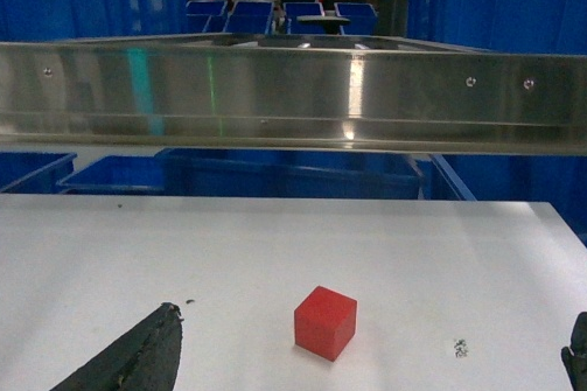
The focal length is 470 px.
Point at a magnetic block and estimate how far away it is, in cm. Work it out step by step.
Location: (326, 323)
Edges: (310, 352), (338, 293)
Span in the image = √((338 − 310)² + (352 − 293)²) = 65 px
Actual span ≈ 4.8 cm
Distance = focal length × actual span / span in the image = 470 × 4.8 / 65 = 34.7 cm
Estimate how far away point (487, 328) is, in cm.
37.8
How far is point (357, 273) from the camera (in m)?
0.437
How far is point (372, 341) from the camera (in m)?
0.361
